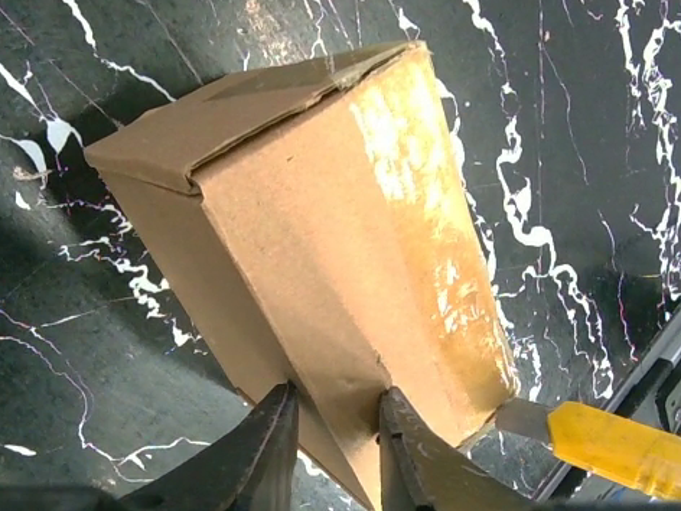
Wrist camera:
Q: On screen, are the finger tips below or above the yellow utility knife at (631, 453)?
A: In the shot, the finger tips are above the yellow utility knife at (631, 453).
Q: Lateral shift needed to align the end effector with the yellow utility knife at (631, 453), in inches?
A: About 3 inches to the right, I think.
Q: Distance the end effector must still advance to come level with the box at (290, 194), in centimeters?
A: 1 centimeter.
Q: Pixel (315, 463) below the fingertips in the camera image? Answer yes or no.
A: Yes.
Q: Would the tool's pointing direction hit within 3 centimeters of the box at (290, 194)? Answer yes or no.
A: no
